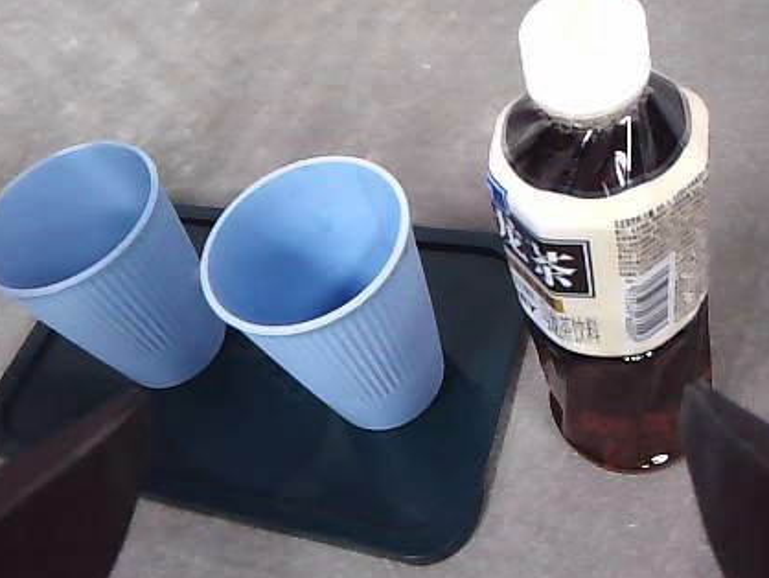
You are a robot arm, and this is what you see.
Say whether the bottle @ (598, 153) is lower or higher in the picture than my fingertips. Higher
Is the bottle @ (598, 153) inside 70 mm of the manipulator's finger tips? No
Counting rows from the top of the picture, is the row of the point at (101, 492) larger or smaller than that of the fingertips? Larger
